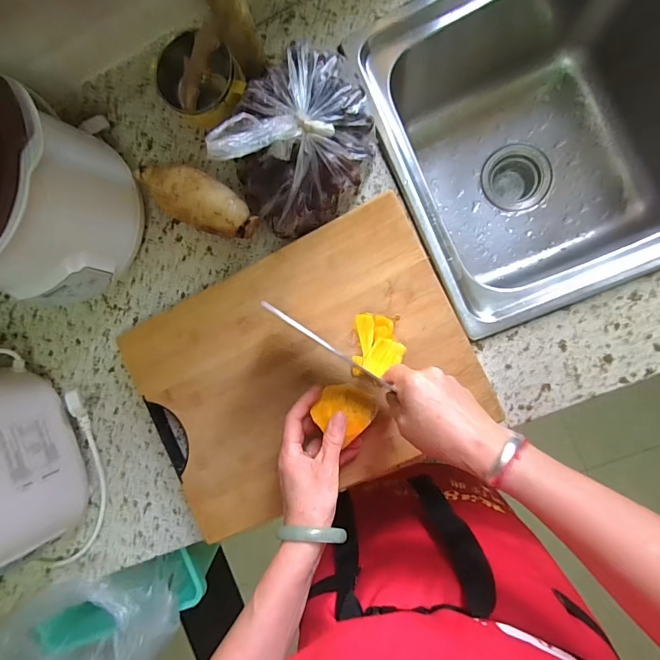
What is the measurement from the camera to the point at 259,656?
310 mm

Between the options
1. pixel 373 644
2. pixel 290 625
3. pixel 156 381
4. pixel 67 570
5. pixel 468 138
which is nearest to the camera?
pixel 373 644

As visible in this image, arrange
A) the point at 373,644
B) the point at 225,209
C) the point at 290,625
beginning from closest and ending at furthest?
the point at 373,644 → the point at 290,625 → the point at 225,209

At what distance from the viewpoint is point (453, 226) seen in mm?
663

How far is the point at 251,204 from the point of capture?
483 millimetres

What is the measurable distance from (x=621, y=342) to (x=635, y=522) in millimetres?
260

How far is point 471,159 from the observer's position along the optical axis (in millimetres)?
667

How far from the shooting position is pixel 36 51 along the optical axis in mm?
439

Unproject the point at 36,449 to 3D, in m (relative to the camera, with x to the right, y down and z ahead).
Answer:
(-0.355, 0.145, 0.474)

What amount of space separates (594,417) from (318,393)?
3.530ft

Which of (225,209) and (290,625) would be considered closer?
(290,625)

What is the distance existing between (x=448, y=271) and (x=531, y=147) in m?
0.349

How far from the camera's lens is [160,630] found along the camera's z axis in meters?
0.542

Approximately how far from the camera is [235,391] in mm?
486

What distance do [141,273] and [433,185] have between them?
0.484 m

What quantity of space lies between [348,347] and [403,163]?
0.231m

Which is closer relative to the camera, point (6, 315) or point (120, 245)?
point (120, 245)

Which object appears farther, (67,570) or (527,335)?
(67,570)

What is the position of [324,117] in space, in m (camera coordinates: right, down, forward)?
(-0.006, -0.228, 0.420)

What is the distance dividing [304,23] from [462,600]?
2.159 ft

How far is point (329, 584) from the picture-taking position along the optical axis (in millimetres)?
452

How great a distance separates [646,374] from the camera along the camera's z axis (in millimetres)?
443

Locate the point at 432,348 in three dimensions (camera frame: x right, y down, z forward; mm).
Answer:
(118, 22, 449)
